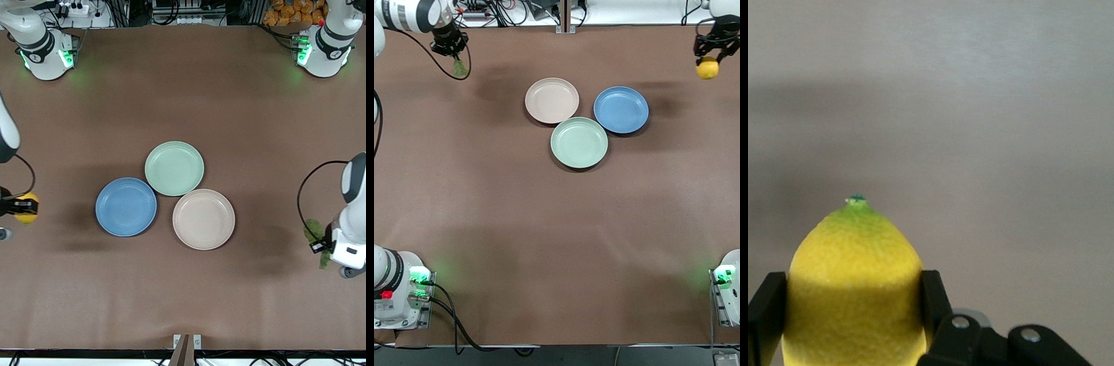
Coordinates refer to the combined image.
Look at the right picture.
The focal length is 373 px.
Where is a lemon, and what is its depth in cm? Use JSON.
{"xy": [854, 288], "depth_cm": 12.5}
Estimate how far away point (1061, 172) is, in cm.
32.9
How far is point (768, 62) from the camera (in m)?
0.319
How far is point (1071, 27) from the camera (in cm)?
30.5
